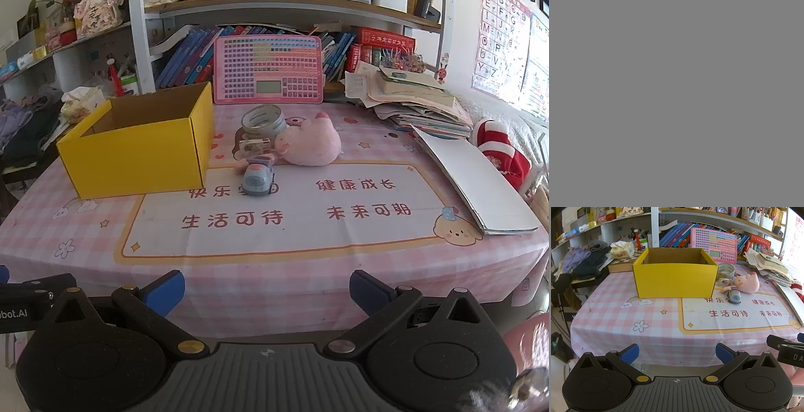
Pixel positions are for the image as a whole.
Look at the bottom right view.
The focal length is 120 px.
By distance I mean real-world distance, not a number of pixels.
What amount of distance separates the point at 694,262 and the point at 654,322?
343 millimetres

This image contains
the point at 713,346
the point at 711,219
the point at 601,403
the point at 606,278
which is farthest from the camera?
the point at 711,219

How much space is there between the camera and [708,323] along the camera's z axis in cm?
30.9

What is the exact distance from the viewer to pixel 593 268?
1.520 feet

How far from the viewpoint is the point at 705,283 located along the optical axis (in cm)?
34.0

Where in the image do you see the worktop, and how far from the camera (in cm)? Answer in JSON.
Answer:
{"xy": [614, 317], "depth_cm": 31.3}

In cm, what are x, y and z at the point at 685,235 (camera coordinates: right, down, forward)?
(5.1, -54.2, 65.4)

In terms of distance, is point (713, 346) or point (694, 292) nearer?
point (713, 346)

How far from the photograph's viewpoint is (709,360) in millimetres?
338

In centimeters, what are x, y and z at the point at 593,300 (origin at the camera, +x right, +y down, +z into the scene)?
(-32.3, -5.9, 36.6)

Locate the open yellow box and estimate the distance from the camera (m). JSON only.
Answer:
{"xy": [676, 281], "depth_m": 0.333}

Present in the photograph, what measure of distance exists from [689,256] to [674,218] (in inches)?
22.08

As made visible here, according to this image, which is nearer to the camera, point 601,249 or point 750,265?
point 601,249

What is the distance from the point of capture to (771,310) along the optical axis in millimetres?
362

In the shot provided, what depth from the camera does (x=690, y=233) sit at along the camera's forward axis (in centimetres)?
64.1

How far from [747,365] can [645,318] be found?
279 mm

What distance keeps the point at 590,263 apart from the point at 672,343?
2.073 feet

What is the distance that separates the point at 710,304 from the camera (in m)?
0.361

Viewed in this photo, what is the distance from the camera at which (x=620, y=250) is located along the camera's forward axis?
0.499 metres
